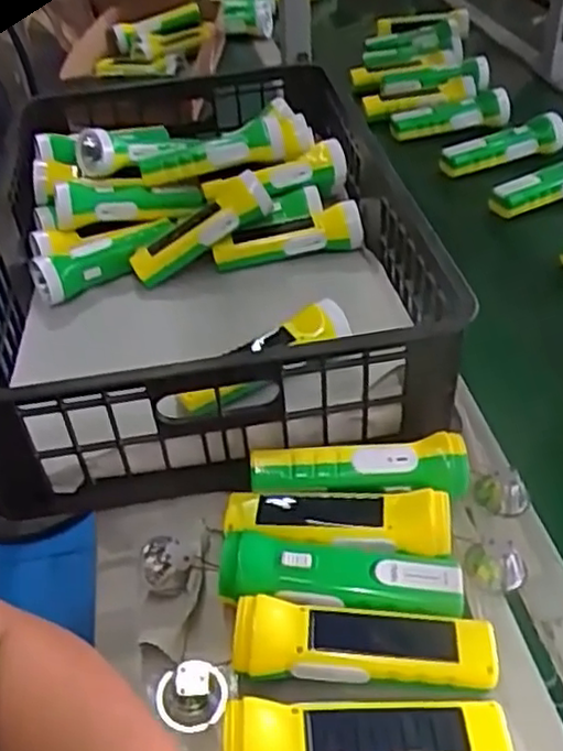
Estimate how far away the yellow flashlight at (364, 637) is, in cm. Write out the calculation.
Edges: (232, 635), (497, 651)
Real size ≈ 16.9 cm
Size in pixels = √((497 − 232)² + (651 − 635)²) = 265 px
Focal length ≈ 750 px
Distance = focal length × real size ÷ size in pixels = 750 × 16.9 ÷ 265 = 47.8 cm
